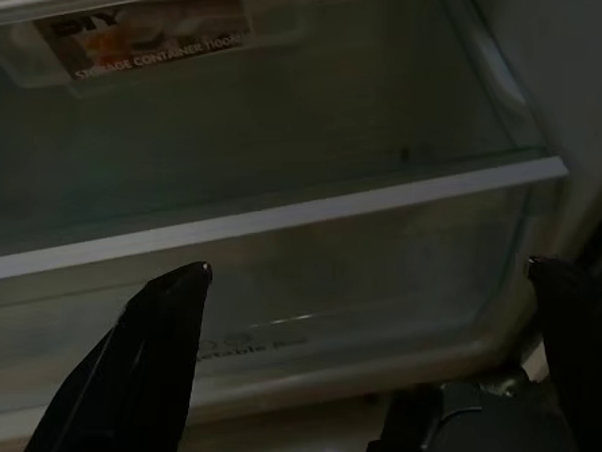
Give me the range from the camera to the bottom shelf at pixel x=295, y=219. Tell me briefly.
The range from the camera to the bottom shelf at pixel x=295, y=219 is 0.239 meters.
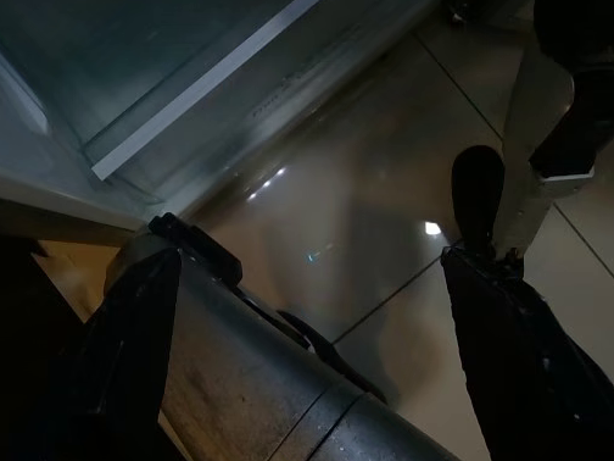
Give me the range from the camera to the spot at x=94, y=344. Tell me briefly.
The range from the camera to the spot at x=94, y=344 is 0.073 meters.
